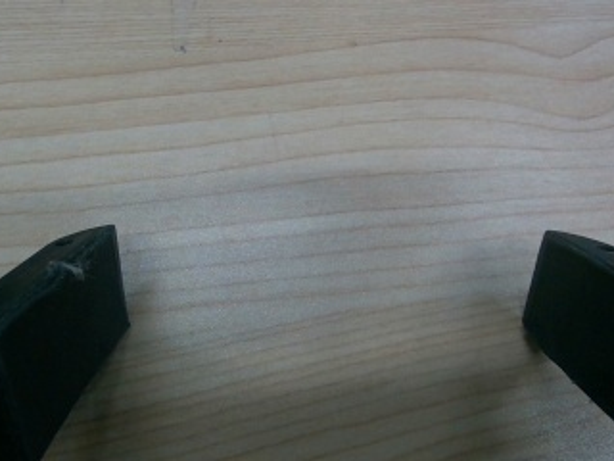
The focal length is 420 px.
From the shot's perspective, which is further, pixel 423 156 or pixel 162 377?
pixel 423 156

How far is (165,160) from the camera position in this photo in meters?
0.114

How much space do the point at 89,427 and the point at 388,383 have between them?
65mm

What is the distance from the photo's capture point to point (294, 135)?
0.119 meters

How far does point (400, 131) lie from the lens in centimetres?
12.1

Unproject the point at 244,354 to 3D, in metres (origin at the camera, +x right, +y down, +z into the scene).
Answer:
(-0.014, 0.028, 0.093)

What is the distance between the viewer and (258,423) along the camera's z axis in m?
0.087

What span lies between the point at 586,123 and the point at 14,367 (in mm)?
149

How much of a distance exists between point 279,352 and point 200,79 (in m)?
0.085

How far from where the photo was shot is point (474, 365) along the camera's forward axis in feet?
0.311

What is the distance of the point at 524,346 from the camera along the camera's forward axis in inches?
3.82

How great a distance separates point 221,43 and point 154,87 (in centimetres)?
2.7

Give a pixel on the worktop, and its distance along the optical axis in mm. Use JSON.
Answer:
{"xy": [311, 123], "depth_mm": 121}

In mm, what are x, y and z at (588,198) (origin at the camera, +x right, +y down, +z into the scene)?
(75, -8, 115)

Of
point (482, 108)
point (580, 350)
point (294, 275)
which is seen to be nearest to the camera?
point (580, 350)

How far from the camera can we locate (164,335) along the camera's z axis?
3.70 inches

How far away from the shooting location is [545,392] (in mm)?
93

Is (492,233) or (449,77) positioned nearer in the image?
(492,233)
